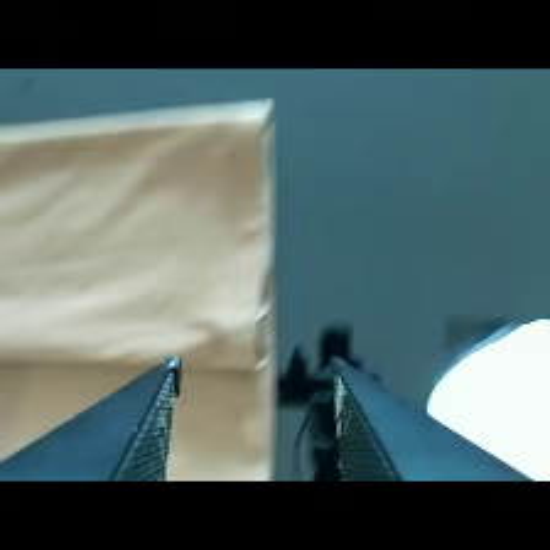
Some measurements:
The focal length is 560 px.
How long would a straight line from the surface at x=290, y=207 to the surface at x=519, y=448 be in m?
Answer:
Between the surface at x=290, y=207 and the surface at x=519, y=448, the distance is 0.237 m.
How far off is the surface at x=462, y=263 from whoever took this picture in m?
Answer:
From where the picture was taken, the surface at x=462, y=263 is about 0.411 m away.
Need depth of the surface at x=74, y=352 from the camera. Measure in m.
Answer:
The surface at x=74, y=352 lies at roughly 0.433 m from the camera.
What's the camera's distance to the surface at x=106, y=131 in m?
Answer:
The estimated depth of the surface at x=106, y=131 from the camera is 0.447 m.
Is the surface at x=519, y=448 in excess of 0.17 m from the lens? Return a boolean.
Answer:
True
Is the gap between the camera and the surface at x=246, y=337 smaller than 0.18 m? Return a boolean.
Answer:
False
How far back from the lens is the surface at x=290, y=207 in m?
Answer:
The distance from the camera to the surface at x=290, y=207 is 0.427 m.
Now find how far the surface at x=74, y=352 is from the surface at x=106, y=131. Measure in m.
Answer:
The vector from the surface at x=106, y=131 to the surface at x=74, y=352 has a length of 0.176 m.
